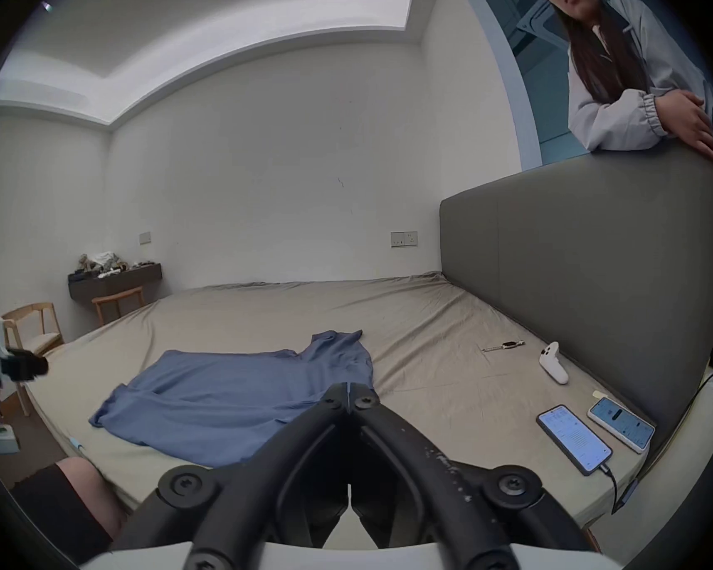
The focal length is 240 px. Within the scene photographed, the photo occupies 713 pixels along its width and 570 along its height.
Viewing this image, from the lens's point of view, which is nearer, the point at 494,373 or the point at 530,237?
the point at 494,373

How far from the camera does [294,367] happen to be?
21.73 inches

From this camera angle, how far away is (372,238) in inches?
59.67

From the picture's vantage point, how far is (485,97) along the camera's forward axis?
699 mm

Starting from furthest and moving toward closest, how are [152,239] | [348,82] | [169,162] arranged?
[152,239]
[169,162]
[348,82]

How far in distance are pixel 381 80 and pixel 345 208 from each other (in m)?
1.012

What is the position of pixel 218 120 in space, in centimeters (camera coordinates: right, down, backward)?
(-106.2, -126.9, -131.6)

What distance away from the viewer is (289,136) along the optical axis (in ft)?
4.474

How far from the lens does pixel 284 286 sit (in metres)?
1.475

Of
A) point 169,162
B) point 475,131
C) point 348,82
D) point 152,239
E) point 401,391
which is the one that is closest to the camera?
point 401,391

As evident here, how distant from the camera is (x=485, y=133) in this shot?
0.797 metres

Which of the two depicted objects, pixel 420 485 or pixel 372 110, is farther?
pixel 372 110

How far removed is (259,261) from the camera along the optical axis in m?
1.559

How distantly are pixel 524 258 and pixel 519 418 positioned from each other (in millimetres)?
491

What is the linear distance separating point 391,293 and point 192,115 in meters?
2.106

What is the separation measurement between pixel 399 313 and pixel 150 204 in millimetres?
2193

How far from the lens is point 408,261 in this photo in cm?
154.3

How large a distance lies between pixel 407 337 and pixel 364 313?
27.1 centimetres

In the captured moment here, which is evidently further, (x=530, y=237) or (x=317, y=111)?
(x=317, y=111)

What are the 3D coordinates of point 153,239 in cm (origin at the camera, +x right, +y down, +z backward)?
(-176.2, -39.7, -152.7)

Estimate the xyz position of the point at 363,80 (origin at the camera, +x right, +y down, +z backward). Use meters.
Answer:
(0.056, -1.443, -1.258)

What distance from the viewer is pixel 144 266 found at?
141.5cm

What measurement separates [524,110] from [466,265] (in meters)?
0.759
